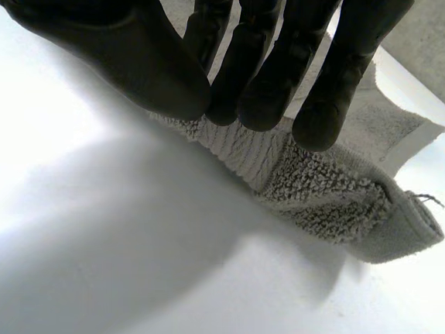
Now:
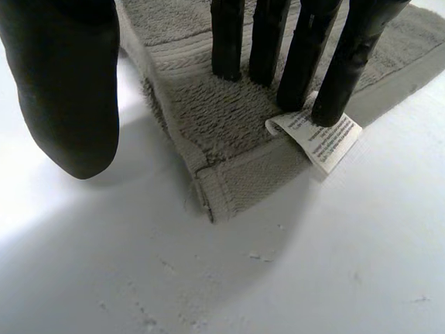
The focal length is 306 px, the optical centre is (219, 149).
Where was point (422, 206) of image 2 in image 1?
out of view
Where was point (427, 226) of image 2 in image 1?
out of view
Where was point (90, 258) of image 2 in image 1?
out of view
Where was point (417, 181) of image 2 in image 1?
out of view
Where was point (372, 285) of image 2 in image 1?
out of view
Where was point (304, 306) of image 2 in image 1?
out of view
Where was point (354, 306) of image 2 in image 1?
out of view
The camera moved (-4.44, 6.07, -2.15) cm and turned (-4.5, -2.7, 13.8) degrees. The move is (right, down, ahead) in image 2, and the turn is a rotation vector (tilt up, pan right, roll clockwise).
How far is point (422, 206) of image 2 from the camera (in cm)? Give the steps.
In image 1: out of view, so can't triangulate
Depth by eye ≈ 15.1 cm
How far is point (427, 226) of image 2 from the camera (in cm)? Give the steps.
In image 1: out of view, so can't triangulate
Depth by eye ≈ 14.6 cm
